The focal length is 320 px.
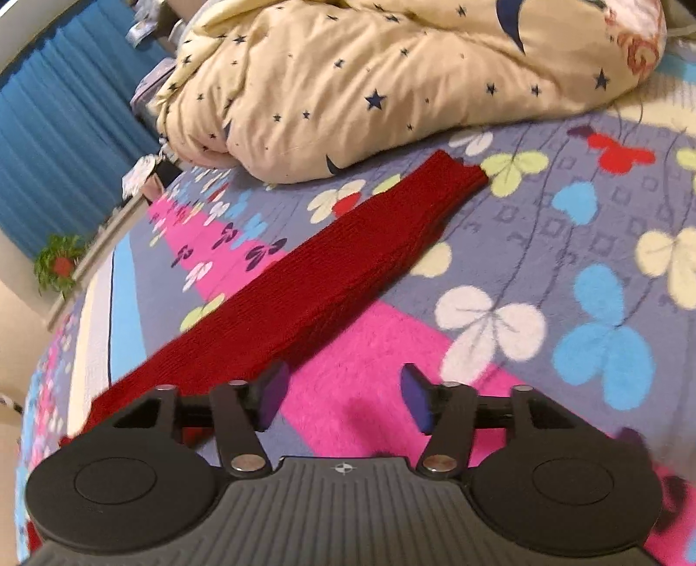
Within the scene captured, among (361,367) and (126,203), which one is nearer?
(361,367)

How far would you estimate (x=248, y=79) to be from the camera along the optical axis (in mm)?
356

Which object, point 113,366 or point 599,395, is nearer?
point 599,395

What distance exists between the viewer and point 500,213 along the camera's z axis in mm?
229

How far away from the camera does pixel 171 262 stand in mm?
577

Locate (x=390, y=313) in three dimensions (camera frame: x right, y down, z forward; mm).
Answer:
(33, 15, 229)

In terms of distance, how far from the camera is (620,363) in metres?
0.12

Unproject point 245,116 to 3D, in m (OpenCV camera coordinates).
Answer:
(-0.133, -0.235, 0.377)

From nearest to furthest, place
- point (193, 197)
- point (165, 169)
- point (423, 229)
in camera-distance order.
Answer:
point (423, 229) < point (193, 197) < point (165, 169)

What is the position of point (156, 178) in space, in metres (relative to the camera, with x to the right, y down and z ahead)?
(-1.051, -0.635, 1.535)

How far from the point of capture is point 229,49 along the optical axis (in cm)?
36.2

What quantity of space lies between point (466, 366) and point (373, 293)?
0.09m

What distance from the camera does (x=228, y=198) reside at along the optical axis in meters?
0.62

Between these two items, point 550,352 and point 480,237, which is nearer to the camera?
point 550,352

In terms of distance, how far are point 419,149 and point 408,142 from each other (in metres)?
0.01

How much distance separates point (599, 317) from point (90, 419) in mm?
534

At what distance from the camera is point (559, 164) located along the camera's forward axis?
0.22 m

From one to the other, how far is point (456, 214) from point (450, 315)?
98mm

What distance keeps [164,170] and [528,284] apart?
1899 millimetres

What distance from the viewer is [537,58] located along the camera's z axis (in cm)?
21.7

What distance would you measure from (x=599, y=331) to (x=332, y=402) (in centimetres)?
17.1

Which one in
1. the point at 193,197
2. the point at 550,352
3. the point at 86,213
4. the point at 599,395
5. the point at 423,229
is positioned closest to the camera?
the point at 599,395

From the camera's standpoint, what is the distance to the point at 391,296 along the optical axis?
0.780 ft
